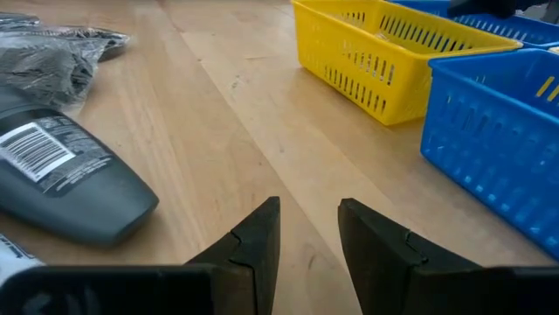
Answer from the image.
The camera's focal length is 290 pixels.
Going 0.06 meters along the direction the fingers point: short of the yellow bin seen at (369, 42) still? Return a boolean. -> True
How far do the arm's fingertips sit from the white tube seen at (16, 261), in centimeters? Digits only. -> 10.1
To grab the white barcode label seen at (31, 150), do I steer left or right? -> left
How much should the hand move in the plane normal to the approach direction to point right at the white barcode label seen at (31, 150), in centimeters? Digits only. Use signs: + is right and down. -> (-10.7, -2.1)
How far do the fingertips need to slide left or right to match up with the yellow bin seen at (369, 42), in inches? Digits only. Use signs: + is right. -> +1.9
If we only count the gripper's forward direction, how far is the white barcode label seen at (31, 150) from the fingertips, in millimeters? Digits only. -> 7
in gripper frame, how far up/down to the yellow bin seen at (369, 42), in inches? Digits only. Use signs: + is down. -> -2.4
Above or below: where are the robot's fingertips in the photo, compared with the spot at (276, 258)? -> Above
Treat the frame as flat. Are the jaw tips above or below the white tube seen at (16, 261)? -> Above
